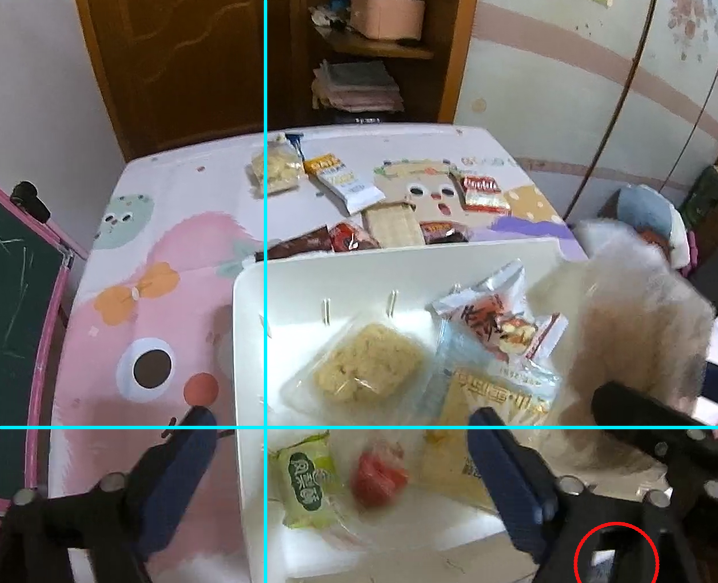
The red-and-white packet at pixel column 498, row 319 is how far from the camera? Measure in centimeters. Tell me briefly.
About 27.3 cm.
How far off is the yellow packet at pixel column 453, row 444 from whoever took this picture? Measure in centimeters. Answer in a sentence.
It's about 23.5 cm away.
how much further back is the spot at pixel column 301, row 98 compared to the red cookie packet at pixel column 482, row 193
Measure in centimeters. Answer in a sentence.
My estimate is 92.4 cm.
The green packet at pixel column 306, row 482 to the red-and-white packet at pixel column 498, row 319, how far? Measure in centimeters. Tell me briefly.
Around 19.5 cm.
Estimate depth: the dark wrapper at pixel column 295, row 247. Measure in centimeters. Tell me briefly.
35.1 cm.
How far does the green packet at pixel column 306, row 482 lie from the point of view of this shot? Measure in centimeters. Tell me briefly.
Roughly 22.1 cm from the viewpoint.
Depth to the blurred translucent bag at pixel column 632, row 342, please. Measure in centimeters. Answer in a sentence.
It's 10.0 cm away.
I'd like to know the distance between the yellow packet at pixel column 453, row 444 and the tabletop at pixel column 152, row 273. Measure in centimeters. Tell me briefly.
34.9 cm
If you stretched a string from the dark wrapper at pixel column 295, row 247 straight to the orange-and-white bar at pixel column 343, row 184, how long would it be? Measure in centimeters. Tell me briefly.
Around 11.7 cm.
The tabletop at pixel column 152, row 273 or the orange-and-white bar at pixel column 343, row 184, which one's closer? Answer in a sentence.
The tabletop is in front.
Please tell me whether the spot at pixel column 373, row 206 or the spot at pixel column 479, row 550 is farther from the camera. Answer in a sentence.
It's the spot at pixel column 373, row 206.
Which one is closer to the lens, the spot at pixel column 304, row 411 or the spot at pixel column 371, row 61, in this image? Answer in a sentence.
That's the spot at pixel column 304, row 411.
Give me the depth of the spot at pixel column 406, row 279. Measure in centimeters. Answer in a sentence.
I'd estimate 29.5 cm.
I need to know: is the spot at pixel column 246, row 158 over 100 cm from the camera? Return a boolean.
False
